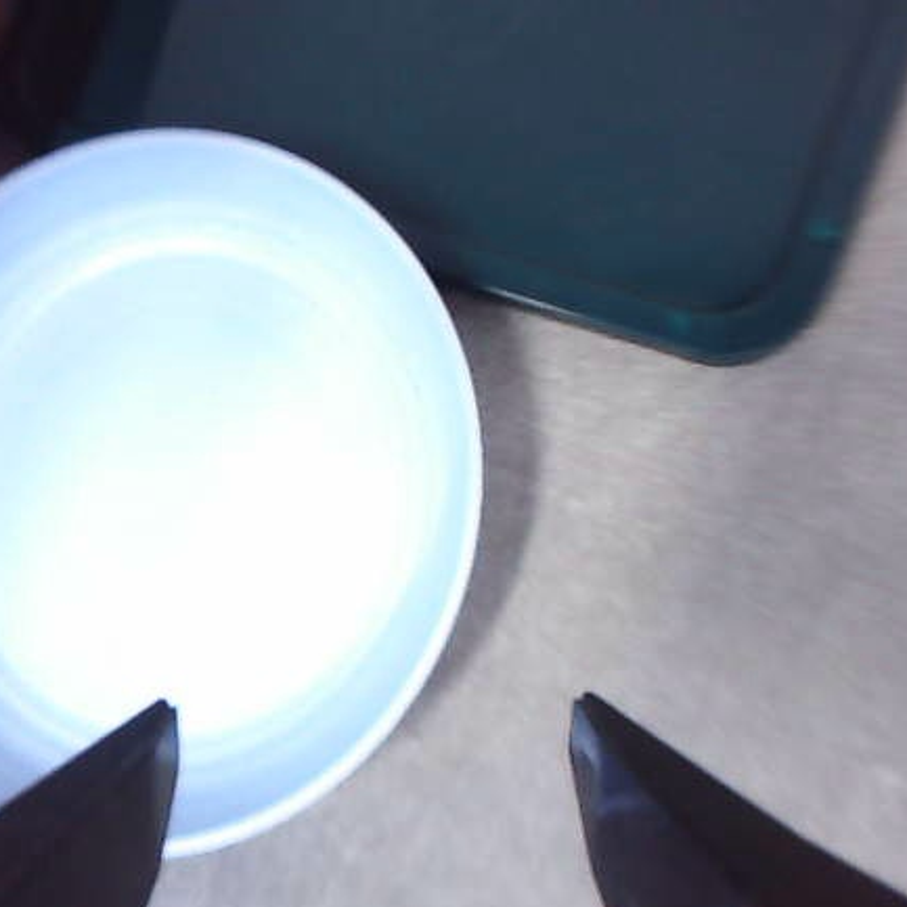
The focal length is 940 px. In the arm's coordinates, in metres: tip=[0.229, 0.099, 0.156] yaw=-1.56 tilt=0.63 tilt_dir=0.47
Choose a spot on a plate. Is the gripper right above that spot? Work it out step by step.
Plate: pixel (149, 472)
Going straight down, the gripper lands at: (528, 701)
Error right in the image ≈ -0.112 m
Error up in the image ≈ 0.066 m
Image right, in the arm's axes = (cos(yaw), sin(yaw)) = (cos(-1.56), sin(-1.56)) = (0.011, -1.000)
Image up, in the arm's axes = (-sin(yaw), cos(yaw)) = (1.000, 0.011)
Move = error right * image right + error up * image up = -0.112 * (0.011, -1.000) + 0.066 * (1.000, 0.011) = (0.065, 0.113) m
Target = tip + move = (0.229, 0.099) + (0.065, 0.113) = (0.294, 0.212) m
Length of the move = sqrt(0.065^2 + 0.113^2) = 0.130 m
Lined up (within 0.02 m)? 0.130 >= 0.02, so no
